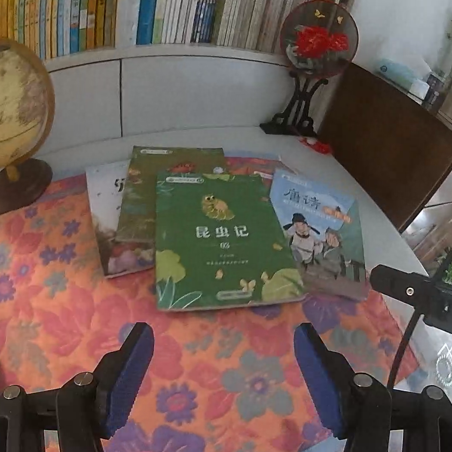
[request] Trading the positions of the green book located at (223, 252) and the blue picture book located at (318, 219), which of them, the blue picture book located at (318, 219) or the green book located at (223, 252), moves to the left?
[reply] The blue picture book
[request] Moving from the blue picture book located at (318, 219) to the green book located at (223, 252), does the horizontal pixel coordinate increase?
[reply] No
